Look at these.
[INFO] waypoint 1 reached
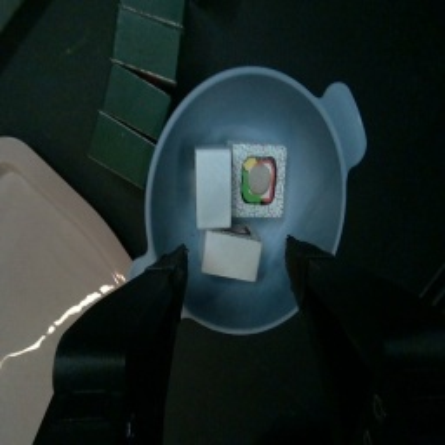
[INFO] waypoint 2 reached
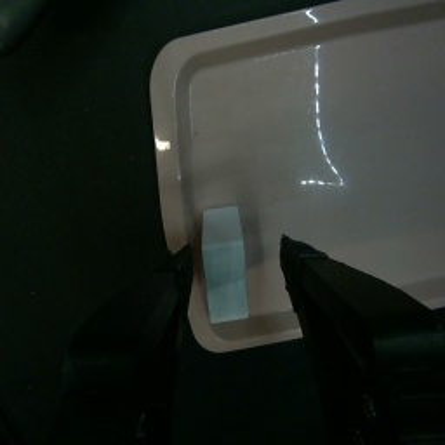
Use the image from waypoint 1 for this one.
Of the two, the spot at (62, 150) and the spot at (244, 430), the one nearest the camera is the spot at (62, 150).
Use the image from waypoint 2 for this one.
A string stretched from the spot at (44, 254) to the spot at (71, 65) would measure 3.3 inches.
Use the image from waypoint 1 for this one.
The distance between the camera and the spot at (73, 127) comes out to 9.5 inches.
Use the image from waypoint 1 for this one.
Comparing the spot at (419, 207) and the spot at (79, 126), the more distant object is the spot at (419, 207).
